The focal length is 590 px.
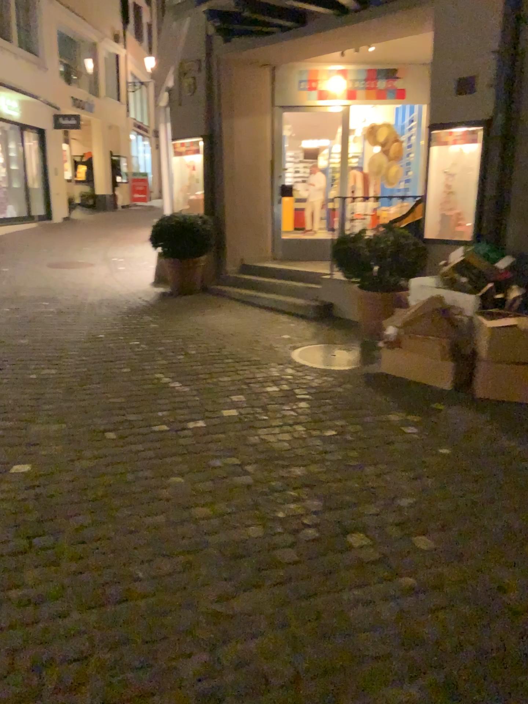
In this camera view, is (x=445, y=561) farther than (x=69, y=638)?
Yes

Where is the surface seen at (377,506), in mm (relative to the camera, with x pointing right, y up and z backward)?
(514, -730, -2643)

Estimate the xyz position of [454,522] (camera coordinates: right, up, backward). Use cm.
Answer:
(83, -77, -254)

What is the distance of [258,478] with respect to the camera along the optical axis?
9.41 ft

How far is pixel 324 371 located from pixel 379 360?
1.44 ft

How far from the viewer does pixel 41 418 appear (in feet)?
11.5

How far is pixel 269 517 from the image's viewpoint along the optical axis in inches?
99.6

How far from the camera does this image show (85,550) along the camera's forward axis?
7.41 ft

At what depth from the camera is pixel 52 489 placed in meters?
2.69

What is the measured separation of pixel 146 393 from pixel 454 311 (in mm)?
2290

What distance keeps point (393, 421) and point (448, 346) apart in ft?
3.06

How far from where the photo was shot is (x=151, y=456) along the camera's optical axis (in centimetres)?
306

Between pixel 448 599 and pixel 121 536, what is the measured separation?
49.7 inches

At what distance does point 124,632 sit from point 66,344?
3.50m

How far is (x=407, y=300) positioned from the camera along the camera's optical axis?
4859 mm

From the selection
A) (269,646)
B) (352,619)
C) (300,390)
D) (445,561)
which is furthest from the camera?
(300,390)

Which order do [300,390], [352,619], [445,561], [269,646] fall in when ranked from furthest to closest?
[300,390] → [445,561] → [352,619] → [269,646]

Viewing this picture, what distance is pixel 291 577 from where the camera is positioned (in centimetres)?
214

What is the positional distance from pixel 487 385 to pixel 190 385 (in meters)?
2.06

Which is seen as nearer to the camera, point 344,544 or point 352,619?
point 352,619

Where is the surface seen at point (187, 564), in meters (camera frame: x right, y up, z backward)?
(-0.28, -0.82, -2.20)

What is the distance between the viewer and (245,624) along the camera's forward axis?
1.90m
